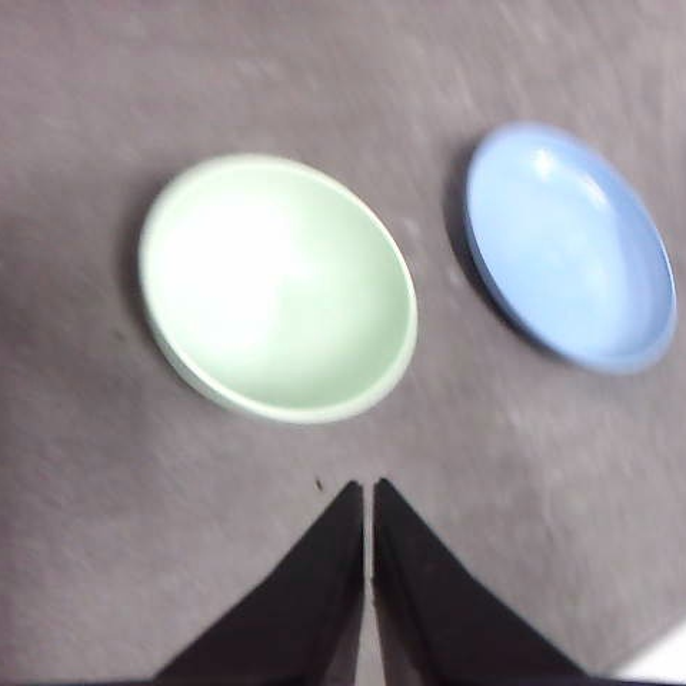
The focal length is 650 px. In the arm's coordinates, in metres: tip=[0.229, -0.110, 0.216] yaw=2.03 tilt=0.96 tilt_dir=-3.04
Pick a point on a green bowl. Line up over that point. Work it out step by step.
Green bowl: pixel (280, 296)
Where the gripper would land: (164, 619)
Error right in the image ≈ 0.033 m
Error up in the image ≈ 0.162 m
Image right, in the arm's axes = (cos(yaw), sin(yaw)) = (cos(2.03), sin(2.03)) = (-0.443, 0.896)
Image up, in the arm's axes = (-sin(yaw), cos(yaw)) = (-0.896, -0.443)
Move = error right · image right + error up · image up = 0.033 · (-0.443, 0.896) + 0.162 · (-0.896, -0.443) = (-0.160, -0.042) m
Target = tip + move = (0.229, -0.110) + (-0.160, -0.042) = (0.069, -0.152) m
Length of the move = √((-0.160)² + (-0.042)²) = 0.165 m
Already lined up (within 0.02 m)? 0.165 ≥ 0.02, so no
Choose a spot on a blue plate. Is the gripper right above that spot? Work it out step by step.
Blue plate: pixel (566, 246)
Where the gripper would land: (164, 619)
Error right in the image ≈ 0.261 m
Error up in the image ≈ 0.279 m
Image right, in the arm's axes = (cos(yaw), sin(yaw)) = (cos(2.03), sin(2.03)) = (-0.443, 0.896)
Image up, in the arm's axes = (-sin(yaw), cos(yaw)) = (-0.896, -0.443)
Move = error right · image right + error up · image up = 0.261 · (-0.443, 0.896) + 0.279 · (-0.896, -0.443) = (-0.366, 0.110) m
Target = tip + move = (0.229, -0.110) + (-0.366, 0.110) = (-0.137, 0.000) m
Length of the move = √((-0.366)² + 0.110²) = 0.382 m
Lined up (within 0.02 m)? 0.382 ≥ 0.02, so no
